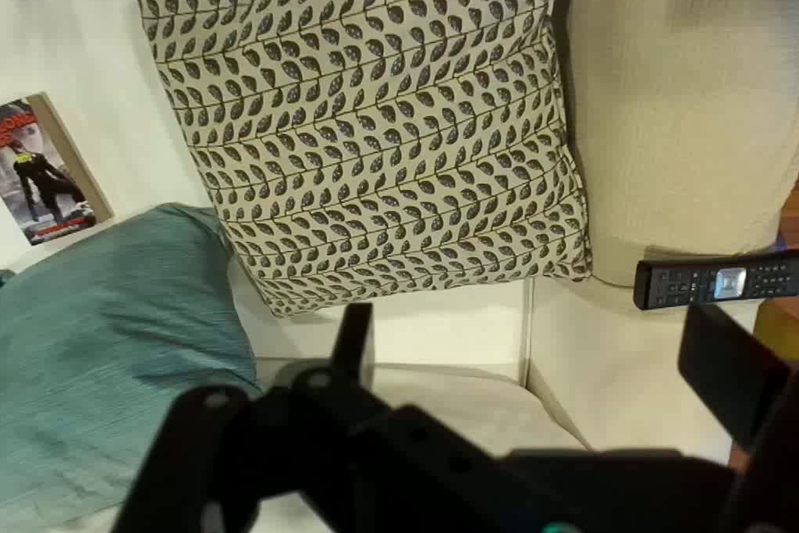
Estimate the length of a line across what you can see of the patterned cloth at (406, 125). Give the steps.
Actual size ≈ 40.1 cm
Edge pixels: (191, 151), (562, 107)
Size in the image = √((562 - 191)² + (151 - 107)²) = 374 px
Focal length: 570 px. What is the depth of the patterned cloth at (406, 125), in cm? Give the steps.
Distance = focal length · actual size / size in the image = 570 · 40.1 / 374 = 61.1 cm
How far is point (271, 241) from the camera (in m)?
0.643
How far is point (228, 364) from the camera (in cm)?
68.3
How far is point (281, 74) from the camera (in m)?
0.546
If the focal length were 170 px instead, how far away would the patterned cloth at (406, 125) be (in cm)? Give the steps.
Distance = focal length · actual size / size in the image = 170 · 40.1 / 374 = 18.2 cm
